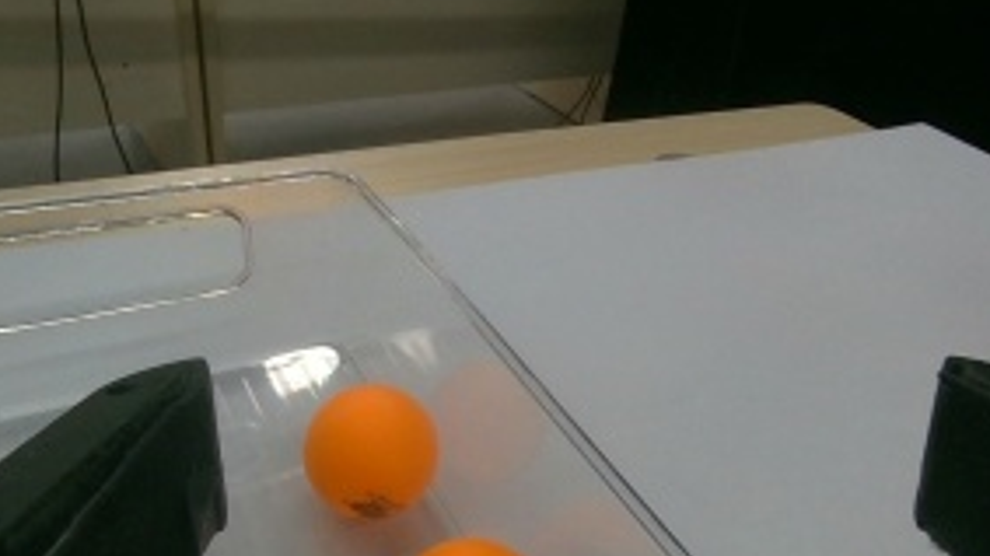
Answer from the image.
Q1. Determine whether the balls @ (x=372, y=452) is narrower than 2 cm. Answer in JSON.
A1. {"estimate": false}

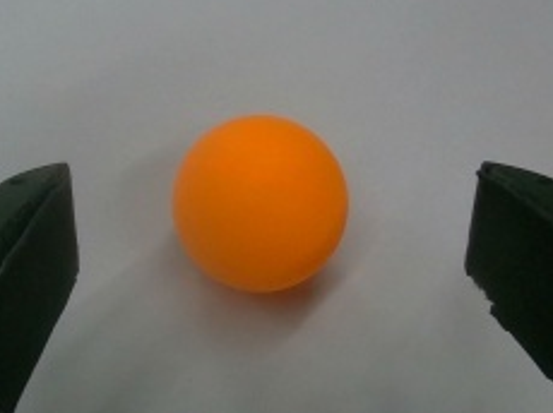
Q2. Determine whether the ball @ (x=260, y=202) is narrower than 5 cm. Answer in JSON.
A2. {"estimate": true}

